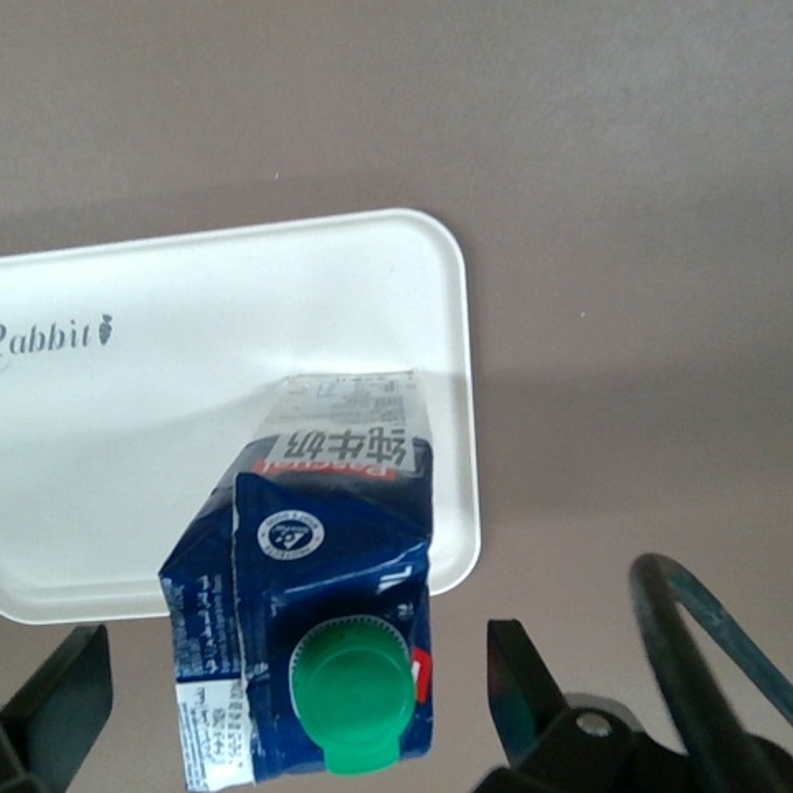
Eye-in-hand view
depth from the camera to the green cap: 0.15 metres
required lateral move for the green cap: Right
